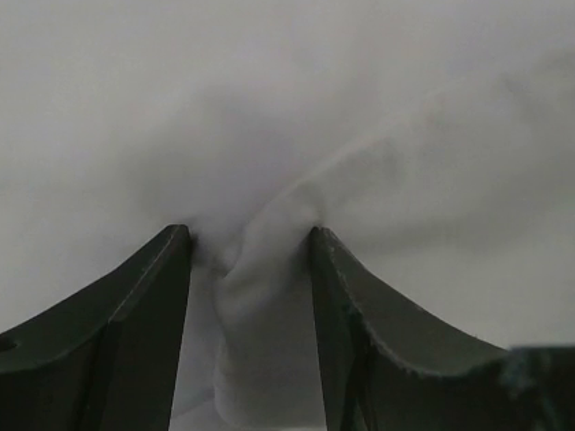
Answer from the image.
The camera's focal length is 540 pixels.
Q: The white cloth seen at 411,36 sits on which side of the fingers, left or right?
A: Right.
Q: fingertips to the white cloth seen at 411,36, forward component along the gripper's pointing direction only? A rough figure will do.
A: Roughly 5 centimeters.
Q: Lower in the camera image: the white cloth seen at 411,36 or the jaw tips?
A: The jaw tips.
